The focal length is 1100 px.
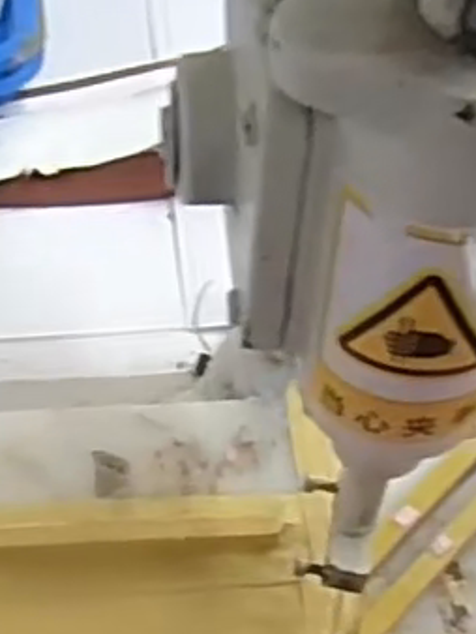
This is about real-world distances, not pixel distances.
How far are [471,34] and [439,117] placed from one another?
17 mm

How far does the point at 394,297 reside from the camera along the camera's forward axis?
0.906ft

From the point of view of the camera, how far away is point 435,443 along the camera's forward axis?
1.053 feet

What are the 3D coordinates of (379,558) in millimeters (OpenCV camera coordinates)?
(58, 99, 454)

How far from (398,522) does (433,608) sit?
37mm

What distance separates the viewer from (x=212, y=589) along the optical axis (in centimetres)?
45.0

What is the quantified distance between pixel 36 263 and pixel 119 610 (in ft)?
0.821

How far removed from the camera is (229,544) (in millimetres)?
458

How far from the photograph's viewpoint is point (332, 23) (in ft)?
0.789

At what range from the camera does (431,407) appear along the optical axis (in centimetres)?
31.0

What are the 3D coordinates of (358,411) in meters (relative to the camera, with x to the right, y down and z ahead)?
(0.034, 0.027, 0.316)

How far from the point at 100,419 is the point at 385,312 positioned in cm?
23.8

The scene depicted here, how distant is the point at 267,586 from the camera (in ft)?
1.473

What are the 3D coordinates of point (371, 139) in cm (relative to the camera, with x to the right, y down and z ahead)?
(2.8, -3.8, 24.5)

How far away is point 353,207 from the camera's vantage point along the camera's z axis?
0.267 m

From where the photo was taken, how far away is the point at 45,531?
0.455 metres

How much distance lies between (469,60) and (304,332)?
0.333 ft
